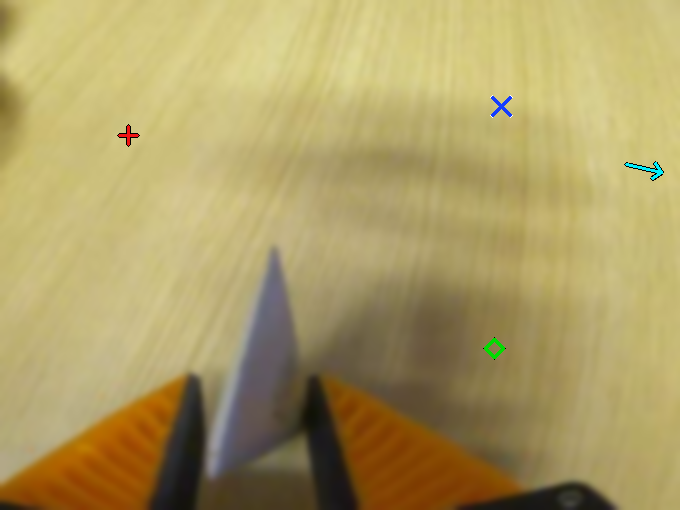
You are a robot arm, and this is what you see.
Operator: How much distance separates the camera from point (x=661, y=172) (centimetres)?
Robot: 25.5
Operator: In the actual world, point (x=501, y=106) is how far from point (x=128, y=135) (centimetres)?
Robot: 19.9
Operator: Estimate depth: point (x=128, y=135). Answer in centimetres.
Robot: 24.1
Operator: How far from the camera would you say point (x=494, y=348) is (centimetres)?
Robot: 20.7
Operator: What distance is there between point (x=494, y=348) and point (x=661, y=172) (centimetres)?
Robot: 15.8
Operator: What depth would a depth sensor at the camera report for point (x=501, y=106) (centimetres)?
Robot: 26.6
